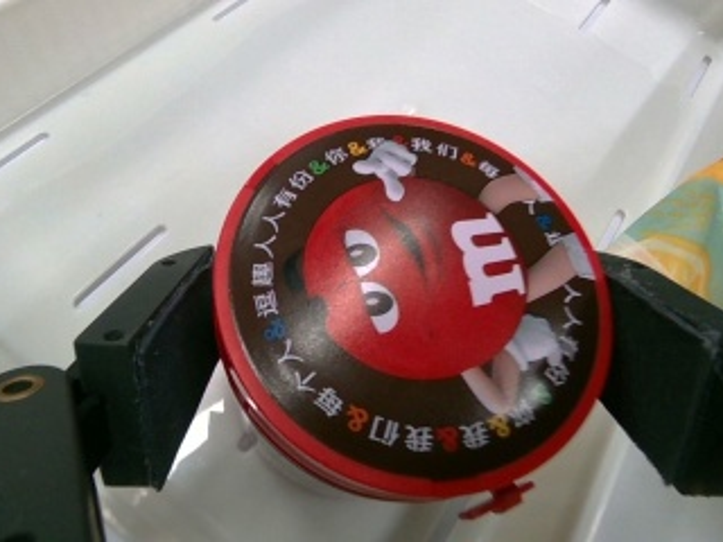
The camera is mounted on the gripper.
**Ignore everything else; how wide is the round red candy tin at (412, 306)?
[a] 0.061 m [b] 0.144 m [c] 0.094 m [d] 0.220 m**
a

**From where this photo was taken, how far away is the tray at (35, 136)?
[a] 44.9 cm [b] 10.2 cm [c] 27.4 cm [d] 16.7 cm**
d

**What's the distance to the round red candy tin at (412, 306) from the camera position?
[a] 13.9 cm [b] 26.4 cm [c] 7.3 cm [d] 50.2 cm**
c

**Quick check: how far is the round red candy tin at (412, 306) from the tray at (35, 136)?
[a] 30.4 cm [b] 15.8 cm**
b

